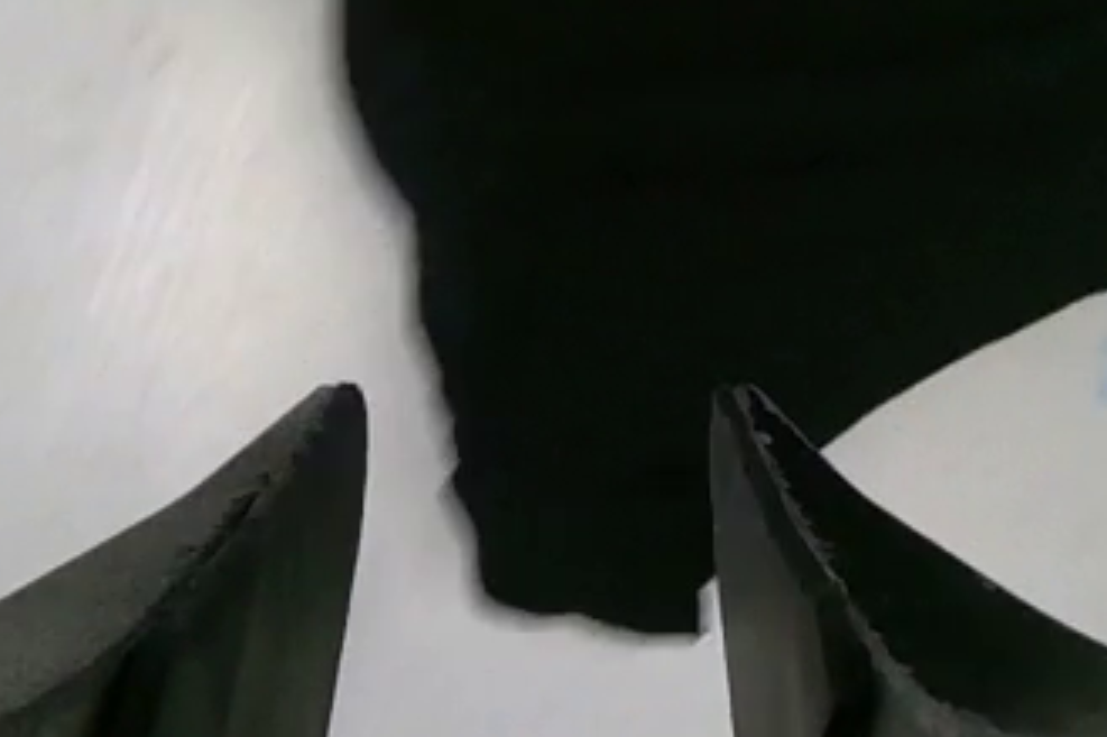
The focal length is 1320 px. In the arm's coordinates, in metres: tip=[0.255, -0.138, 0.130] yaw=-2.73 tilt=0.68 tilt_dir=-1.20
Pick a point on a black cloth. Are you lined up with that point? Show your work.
Black cloth: pixel (782, 65)
Spot straight below the gripper: (548, 226)
Offset right in the picture ≈ 0.045 m
Offset up in the picture ≈ 0.031 m
Picture right, in the arm's axes = (cos(yaw), sin(yaw)) = (cos(-2.73), sin(-2.73)) = (-0.916, -0.400)
Picture up, in the arm's axes = (-sin(yaw), cos(yaw)) = (0.400, -0.916)
Move = offset right × picture right + offset up × picture up = 0.045 × (-0.916, -0.400) + 0.031 × (0.400, -0.916) = (-0.029, -0.046) m
New position = tip + move = (0.255, -0.138) + (-0.029, -0.046) = (0.226, -0.184) m
Length of the move = √((-0.029)² + (-0.046)²) = 0.054 m
Lined up (within 0.02 m)? 0.054 ≥ 0.02, so no
